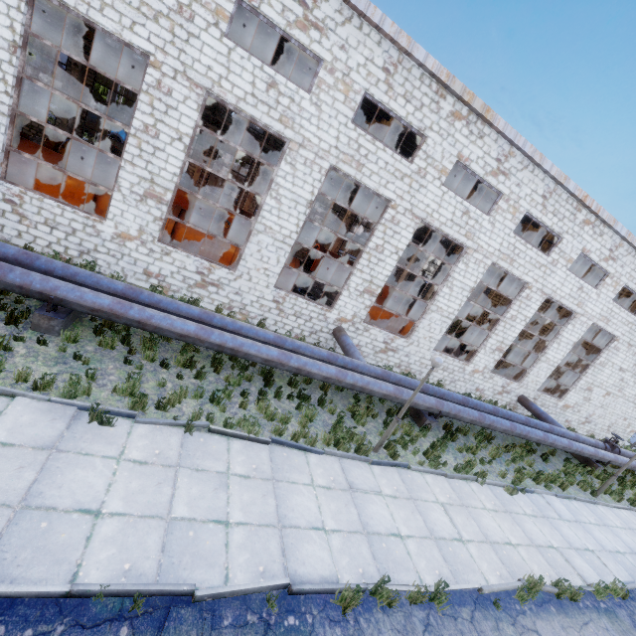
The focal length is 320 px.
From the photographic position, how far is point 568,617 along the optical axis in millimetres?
7336

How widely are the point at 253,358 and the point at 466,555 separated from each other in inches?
282

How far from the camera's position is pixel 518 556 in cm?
839

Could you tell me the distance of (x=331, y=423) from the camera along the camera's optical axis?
9.72 meters

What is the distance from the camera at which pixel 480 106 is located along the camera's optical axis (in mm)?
11633

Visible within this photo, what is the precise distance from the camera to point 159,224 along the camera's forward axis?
36.3 feet

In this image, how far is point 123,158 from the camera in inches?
395

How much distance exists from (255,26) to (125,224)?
1225 cm

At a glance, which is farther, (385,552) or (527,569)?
(527,569)

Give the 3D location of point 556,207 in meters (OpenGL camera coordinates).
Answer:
(10.93, 5.07, -14.55)

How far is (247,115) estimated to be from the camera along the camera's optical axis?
34.2ft

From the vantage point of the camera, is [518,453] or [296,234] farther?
[518,453]

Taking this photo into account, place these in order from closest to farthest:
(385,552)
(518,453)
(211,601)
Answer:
1. (211,601)
2. (385,552)
3. (518,453)

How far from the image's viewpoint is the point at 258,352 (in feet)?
29.8

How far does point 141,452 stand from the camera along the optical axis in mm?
6008

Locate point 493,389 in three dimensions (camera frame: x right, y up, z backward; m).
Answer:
(10.45, -4.23, -18.95)

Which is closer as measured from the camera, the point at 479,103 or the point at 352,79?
the point at 352,79

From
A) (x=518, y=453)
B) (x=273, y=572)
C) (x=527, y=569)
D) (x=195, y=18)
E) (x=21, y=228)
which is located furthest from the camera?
(x=518, y=453)

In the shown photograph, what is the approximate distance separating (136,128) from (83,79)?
20.0 meters

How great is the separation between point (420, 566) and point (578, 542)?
300 inches

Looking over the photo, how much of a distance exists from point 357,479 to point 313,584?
303cm

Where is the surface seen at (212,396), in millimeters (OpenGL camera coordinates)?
(-2653, -1956, -7973)

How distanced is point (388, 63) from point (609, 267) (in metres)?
15.8
